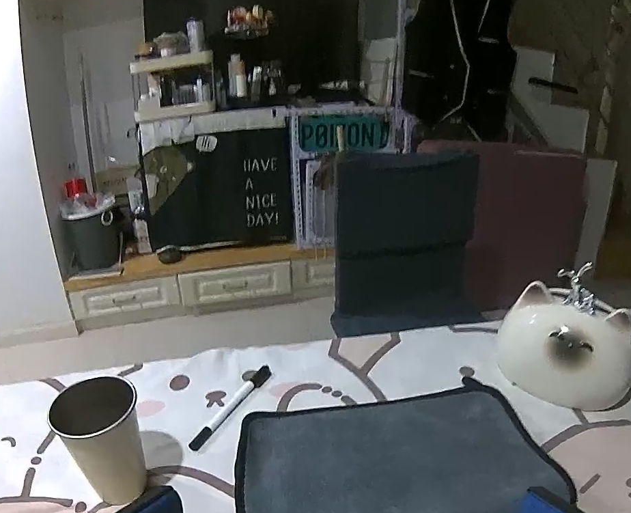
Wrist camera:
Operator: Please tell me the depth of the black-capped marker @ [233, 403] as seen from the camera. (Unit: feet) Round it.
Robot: About 2 feet from the camera.
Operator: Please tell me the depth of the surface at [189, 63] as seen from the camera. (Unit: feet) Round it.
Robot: About 6 feet from the camera.
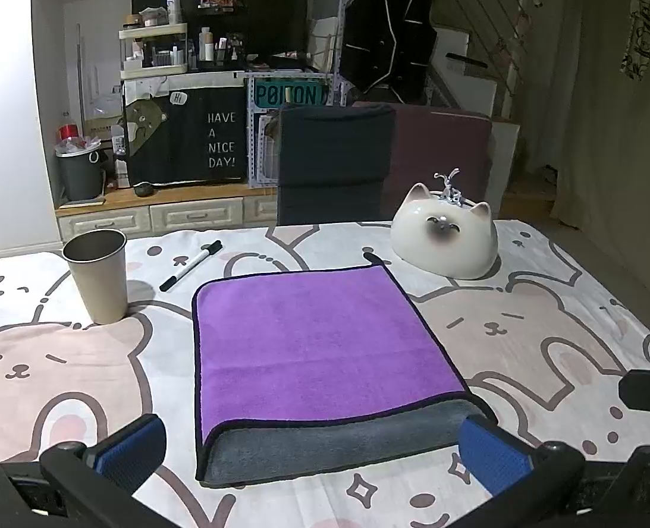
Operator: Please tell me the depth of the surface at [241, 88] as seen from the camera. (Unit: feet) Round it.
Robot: About 7 feet from the camera.
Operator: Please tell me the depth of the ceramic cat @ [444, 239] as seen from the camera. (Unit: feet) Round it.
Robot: About 2 feet from the camera.
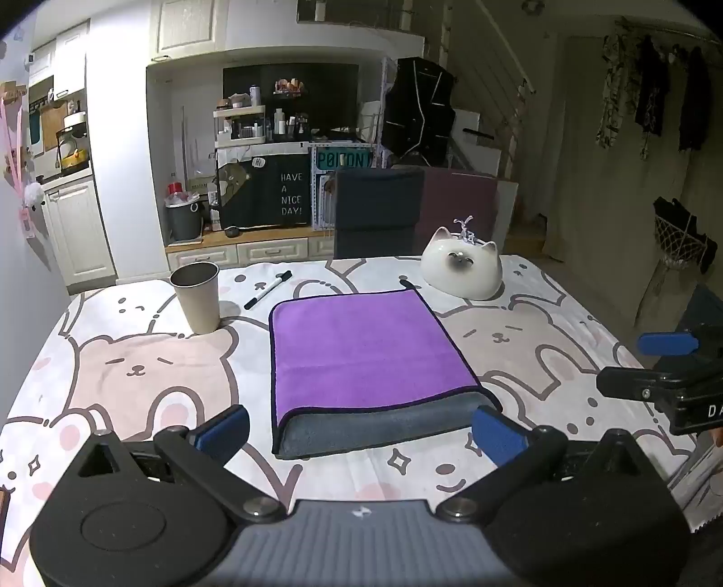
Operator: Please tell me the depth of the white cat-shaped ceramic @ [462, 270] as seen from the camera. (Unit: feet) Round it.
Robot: About 2 feet from the camera.
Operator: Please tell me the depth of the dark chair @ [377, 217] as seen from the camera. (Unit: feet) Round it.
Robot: About 4 feet from the camera.
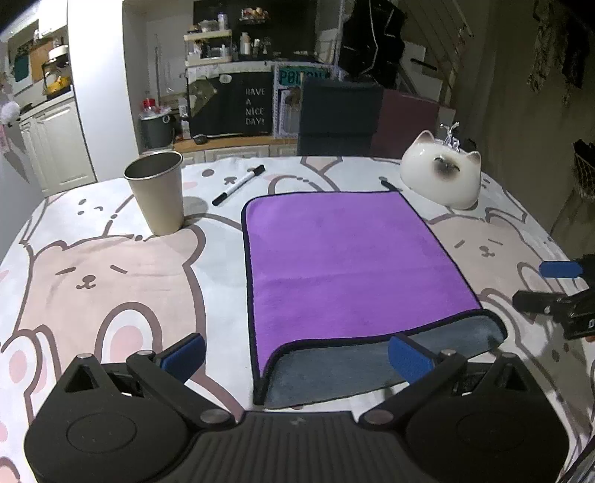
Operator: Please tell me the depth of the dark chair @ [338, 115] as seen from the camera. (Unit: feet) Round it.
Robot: About 3 feet from the camera.
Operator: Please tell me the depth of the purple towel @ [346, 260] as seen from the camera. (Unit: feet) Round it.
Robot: About 1 foot from the camera.
